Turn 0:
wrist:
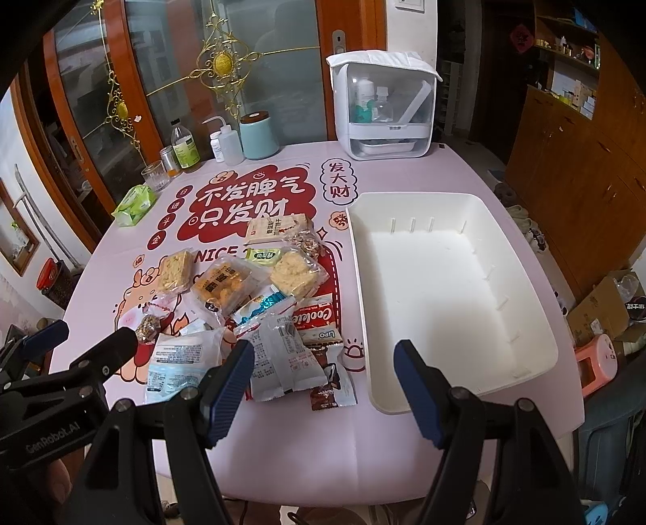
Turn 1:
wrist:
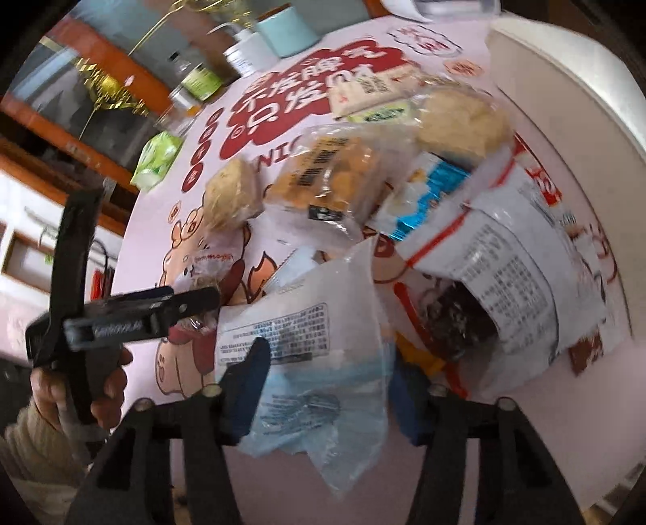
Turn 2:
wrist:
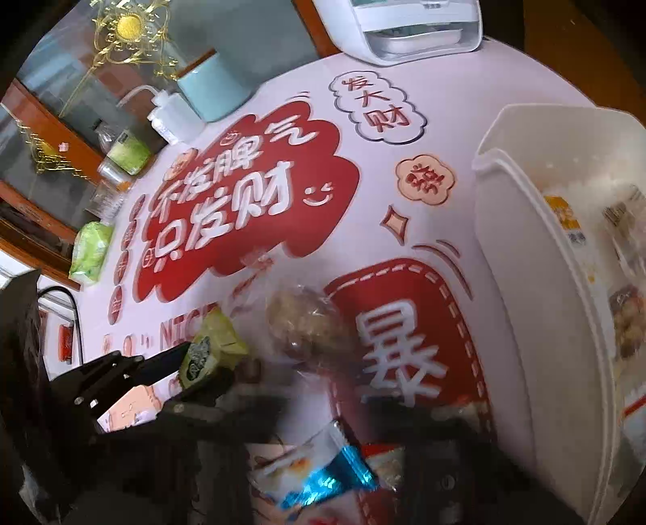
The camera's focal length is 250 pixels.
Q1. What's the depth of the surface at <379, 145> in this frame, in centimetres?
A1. The surface at <379, 145> sits about 20.5 centimetres away.

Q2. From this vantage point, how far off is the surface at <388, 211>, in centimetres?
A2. Depth: 17.7 centimetres.

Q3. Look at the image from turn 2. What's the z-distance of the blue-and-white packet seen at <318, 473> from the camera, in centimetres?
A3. The blue-and-white packet seen at <318, 473> sits about 11.1 centimetres away.

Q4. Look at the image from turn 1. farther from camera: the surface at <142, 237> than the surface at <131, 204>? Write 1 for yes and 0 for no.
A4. 0

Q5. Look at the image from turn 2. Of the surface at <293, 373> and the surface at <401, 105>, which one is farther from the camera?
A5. The surface at <401, 105>.

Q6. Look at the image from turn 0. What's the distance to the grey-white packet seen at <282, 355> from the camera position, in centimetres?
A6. Around 25.8 centimetres.

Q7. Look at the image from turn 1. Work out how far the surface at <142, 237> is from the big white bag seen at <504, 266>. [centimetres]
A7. It comes to 52.6 centimetres.

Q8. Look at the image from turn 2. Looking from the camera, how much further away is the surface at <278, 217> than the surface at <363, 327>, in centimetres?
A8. Something like 5.8 centimetres.

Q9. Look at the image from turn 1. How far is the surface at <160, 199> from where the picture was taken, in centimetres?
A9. 39.5 centimetres from the camera.

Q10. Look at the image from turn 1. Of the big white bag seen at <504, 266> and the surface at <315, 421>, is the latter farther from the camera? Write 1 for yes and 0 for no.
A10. 1

